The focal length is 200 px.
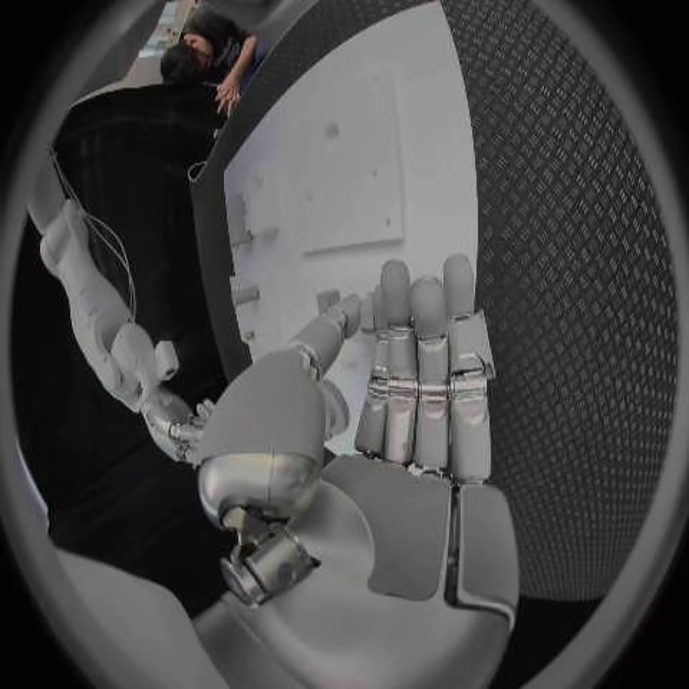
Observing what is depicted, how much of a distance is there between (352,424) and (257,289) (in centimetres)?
19.0

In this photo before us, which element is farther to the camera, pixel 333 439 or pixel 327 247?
pixel 333 439

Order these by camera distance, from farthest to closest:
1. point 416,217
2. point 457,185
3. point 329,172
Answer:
point 329,172
point 416,217
point 457,185

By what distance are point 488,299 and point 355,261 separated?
106 mm

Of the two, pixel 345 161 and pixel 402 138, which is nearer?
pixel 402 138

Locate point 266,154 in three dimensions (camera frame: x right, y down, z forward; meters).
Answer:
(-0.099, -0.189, 0.182)

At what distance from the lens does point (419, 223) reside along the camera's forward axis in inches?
4.63

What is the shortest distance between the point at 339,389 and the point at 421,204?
0.167 meters

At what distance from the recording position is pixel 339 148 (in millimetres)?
126

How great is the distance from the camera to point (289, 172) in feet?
0.547

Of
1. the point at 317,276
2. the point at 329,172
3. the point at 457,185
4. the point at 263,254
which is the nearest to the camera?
the point at 457,185

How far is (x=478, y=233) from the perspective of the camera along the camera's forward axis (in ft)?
0.325

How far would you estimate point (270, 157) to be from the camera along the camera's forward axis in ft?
0.584

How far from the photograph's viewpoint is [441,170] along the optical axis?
0.098 metres

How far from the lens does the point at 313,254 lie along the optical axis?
0.182m

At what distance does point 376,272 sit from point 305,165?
11.1 centimetres

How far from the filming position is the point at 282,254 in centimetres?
21.3

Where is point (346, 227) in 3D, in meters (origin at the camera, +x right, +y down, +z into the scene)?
(0.000, -0.075, 0.143)

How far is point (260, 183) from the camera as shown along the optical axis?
0.191 metres

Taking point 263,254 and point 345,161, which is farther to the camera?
point 263,254

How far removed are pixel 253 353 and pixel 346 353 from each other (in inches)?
8.94

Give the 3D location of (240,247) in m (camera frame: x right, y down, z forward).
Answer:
(-0.178, -0.132, 0.282)

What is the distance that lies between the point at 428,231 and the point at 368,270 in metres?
0.054
